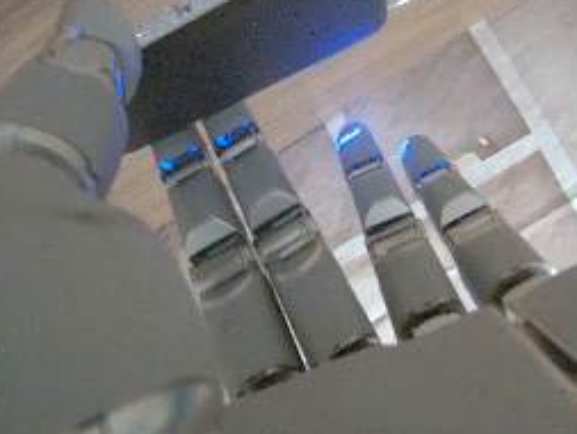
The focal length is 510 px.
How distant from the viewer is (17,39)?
0.24 m

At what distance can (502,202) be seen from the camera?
18.33 inches

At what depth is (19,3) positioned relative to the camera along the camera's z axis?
222mm

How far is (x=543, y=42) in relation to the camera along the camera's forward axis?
0.48m

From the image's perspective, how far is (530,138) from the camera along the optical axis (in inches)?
18.51

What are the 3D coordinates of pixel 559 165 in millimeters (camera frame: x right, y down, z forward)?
(258, -44, 458)

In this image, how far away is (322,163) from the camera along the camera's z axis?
512 millimetres

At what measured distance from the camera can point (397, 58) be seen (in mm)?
474

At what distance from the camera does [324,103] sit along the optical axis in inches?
18.98

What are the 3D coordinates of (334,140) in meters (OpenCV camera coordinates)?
(0.049, -0.070, 0.515)

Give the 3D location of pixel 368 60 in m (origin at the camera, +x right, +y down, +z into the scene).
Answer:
(0.073, -0.126, 0.445)

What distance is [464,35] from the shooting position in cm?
50.7
